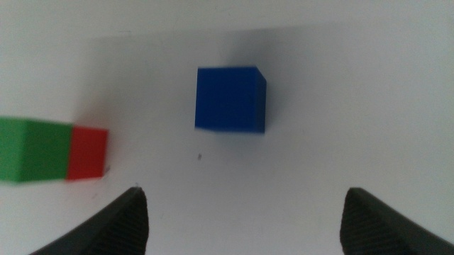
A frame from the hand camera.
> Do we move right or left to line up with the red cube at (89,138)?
It's left for the red cube at (89,138).
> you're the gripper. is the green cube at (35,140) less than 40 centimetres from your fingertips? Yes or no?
Yes
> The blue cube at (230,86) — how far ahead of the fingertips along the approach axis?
Around 15.0 centimetres forward.
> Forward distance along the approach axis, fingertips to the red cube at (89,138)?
Approx. 18.5 centimetres.
